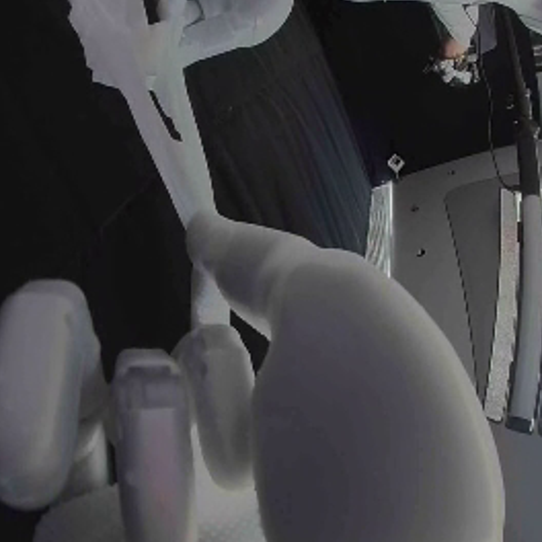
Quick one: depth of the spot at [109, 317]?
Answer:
0.529 m.
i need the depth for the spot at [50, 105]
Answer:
0.459 m.
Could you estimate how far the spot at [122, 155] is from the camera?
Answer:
0.607 m.
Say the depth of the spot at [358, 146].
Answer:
2.602 m.
